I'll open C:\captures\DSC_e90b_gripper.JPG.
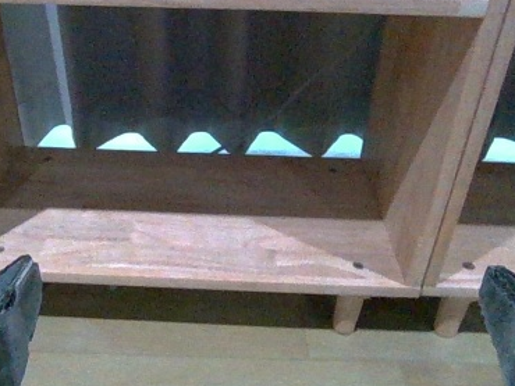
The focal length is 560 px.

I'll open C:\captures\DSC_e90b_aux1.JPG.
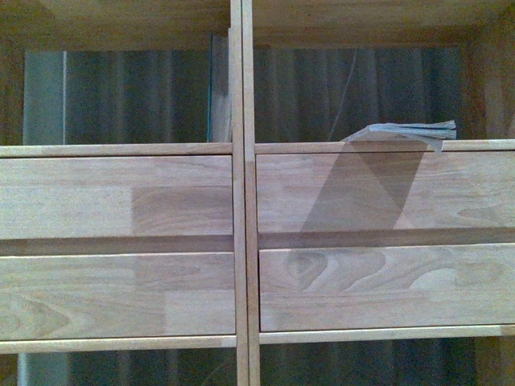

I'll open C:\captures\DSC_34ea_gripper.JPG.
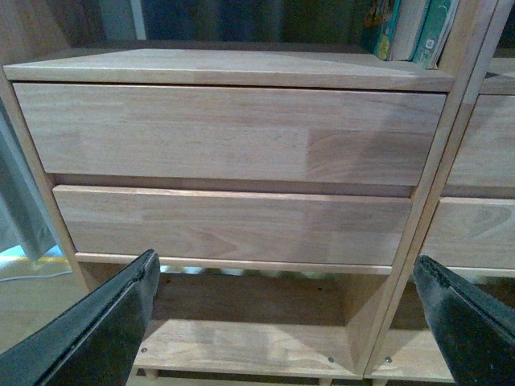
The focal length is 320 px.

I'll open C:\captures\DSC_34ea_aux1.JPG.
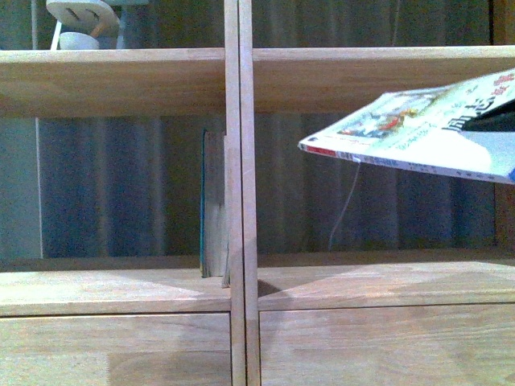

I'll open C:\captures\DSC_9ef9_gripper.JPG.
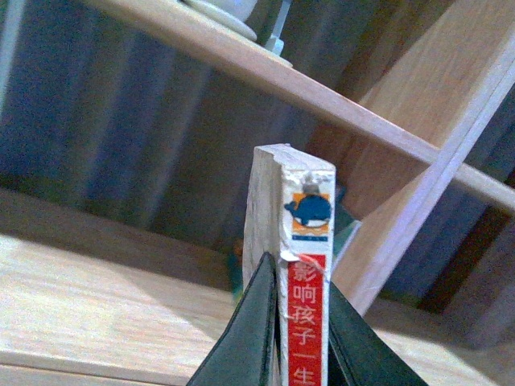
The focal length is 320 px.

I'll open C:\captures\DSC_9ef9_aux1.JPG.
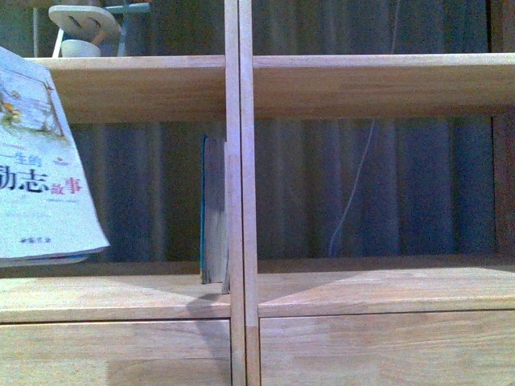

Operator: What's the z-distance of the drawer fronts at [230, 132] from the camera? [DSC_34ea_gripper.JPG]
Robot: It's about 42.4 cm away.
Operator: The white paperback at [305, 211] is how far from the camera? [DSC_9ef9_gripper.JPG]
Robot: Approximately 6.9 cm.
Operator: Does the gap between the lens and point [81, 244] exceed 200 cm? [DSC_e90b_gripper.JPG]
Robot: Nope
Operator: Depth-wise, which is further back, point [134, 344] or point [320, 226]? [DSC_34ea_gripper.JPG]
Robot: The more distant is point [320, 226].
